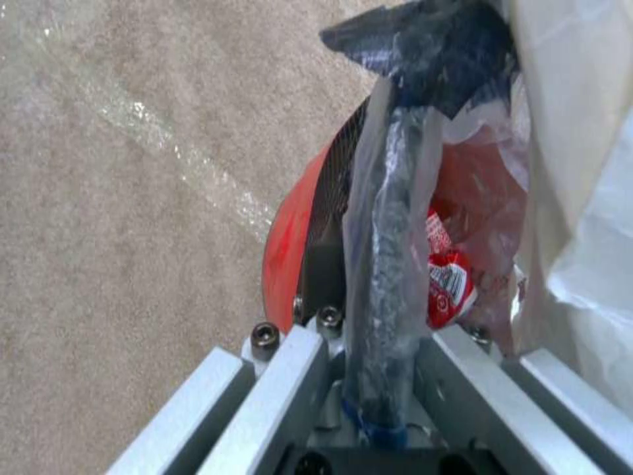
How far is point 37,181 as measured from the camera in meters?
0.36

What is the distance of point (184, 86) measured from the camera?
456 millimetres

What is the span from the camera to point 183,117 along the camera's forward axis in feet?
1.45

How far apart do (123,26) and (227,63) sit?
14.3 centimetres

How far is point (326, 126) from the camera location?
20.43 inches

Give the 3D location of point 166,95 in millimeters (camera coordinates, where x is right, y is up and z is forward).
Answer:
(-204, 145, 444)

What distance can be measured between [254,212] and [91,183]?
192mm

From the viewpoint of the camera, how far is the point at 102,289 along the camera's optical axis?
0.35m

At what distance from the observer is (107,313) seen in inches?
13.69

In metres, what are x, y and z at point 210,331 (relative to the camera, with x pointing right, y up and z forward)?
(-0.122, -0.083, 0.377)

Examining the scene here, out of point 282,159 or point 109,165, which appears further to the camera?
point 282,159

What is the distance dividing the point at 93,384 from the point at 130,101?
10.43 inches

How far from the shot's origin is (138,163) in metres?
0.40

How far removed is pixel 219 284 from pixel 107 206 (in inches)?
5.74

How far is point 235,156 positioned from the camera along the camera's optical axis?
1.482ft

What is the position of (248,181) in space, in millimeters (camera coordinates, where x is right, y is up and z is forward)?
(-91, 56, 447)

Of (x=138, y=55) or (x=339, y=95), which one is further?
(x=339, y=95)

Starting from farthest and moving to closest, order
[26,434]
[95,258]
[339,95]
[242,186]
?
[339,95]
[242,186]
[95,258]
[26,434]

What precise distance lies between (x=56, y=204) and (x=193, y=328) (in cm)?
18.5

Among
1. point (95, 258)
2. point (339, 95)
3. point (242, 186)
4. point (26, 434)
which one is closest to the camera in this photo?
point (26, 434)

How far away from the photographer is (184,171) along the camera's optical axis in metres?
0.42

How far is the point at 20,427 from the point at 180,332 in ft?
0.48

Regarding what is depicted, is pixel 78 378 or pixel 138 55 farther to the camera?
pixel 138 55
